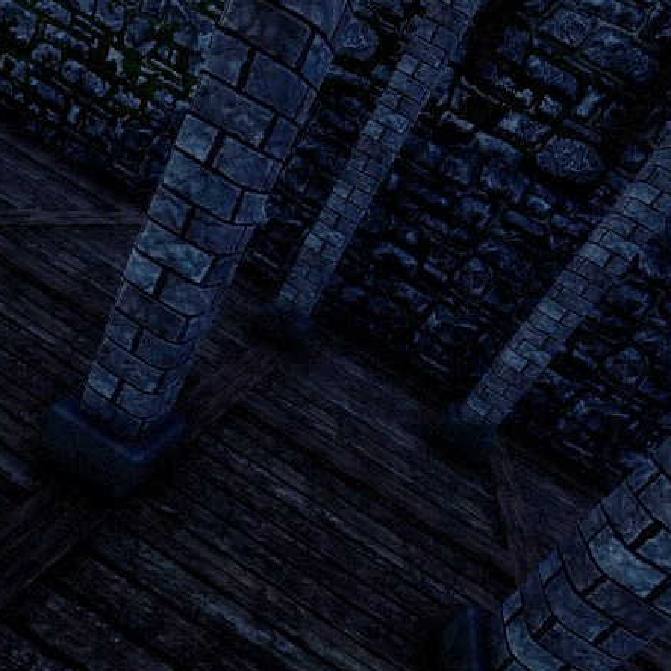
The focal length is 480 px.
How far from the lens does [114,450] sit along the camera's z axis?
230 centimetres

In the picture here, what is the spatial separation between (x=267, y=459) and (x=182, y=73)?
6800mm

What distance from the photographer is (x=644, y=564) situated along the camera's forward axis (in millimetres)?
1991

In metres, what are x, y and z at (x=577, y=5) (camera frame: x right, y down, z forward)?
(2.98, -4.07, 6.69)

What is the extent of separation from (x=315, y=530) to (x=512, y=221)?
5304 millimetres

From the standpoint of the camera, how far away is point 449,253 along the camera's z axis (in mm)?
7210

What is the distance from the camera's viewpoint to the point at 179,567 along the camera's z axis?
233 cm

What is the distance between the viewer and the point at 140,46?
25.6ft

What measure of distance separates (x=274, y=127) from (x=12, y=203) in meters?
4.83

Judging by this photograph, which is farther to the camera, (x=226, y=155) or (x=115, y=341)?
(x=115, y=341)

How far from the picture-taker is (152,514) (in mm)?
2532

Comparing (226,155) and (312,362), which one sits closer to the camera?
(226,155)

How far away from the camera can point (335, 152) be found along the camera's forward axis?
734 centimetres

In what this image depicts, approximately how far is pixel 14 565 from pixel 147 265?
1.40 meters

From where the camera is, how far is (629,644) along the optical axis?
207 cm

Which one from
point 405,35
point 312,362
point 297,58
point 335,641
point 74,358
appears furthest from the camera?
point 405,35

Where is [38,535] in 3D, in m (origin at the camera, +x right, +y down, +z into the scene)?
(-1.36, 0.92, 2.04)

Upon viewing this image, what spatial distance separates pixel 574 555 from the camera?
224cm

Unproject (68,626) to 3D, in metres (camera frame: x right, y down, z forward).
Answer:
(-1.09, 1.19, 1.81)

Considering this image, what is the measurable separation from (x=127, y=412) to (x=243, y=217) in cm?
111

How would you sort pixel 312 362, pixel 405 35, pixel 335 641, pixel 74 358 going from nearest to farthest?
pixel 335 641
pixel 74 358
pixel 312 362
pixel 405 35

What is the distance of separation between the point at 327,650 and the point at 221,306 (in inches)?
166

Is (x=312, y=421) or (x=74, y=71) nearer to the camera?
(x=312, y=421)
